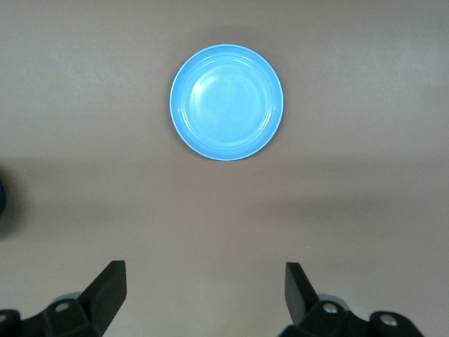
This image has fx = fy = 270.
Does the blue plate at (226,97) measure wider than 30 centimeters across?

no

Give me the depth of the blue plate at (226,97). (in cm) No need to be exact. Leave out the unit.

49

